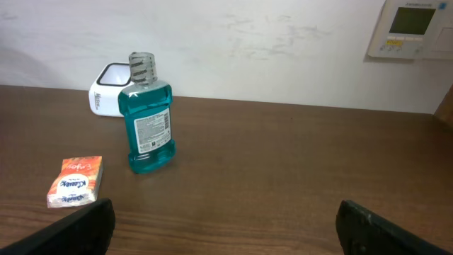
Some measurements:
Q: In this image, should the gripper shift left or right to widen the gap between itself and the box at (x=76, y=181)?
A: right
Q: On which side of the bottle do the gripper's jaws appear in the photo, left or right?
A: right
Q: In the image, is the box at (x=76, y=181) up or down from the bottle?
A: down
Q: Would the gripper's fingertips pass the box at (x=76, y=181) on a forward move of 400mm? True or false?
A: true
